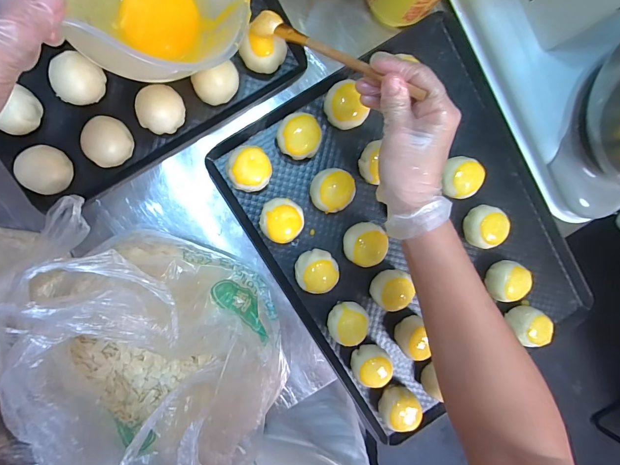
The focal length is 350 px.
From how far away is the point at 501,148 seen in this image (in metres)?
0.471

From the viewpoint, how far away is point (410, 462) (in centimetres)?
150.9

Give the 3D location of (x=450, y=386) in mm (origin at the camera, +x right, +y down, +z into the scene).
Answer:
(116, 128, 296)

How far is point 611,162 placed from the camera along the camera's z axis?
1.320 feet

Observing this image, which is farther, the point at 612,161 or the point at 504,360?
the point at 612,161

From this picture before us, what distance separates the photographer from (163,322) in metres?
0.270

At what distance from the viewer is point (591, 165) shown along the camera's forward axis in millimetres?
448

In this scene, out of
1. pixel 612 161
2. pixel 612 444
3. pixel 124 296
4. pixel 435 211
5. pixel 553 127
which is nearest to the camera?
pixel 124 296

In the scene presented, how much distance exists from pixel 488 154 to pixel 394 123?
25.7 centimetres

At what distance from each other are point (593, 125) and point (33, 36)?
1.694ft

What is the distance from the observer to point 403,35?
0.431 meters

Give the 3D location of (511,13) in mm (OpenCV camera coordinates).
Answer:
(228, -250, 415)

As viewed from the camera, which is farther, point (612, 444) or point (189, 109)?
point (612, 444)

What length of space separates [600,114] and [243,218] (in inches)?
16.06

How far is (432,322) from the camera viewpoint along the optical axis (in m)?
0.304

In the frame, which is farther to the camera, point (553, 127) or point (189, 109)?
point (553, 127)

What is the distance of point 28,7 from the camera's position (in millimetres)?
179

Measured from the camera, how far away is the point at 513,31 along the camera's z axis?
1.383ft

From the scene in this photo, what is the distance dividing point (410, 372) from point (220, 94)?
0.421m

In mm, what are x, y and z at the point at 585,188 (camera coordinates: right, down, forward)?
(355, -56, 472)

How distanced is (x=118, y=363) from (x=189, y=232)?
0.157 m

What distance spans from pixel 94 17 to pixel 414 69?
0.272 m

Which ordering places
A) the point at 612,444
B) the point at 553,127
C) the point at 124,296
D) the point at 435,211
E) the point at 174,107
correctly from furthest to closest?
the point at 612,444 → the point at 553,127 → the point at 174,107 → the point at 435,211 → the point at 124,296
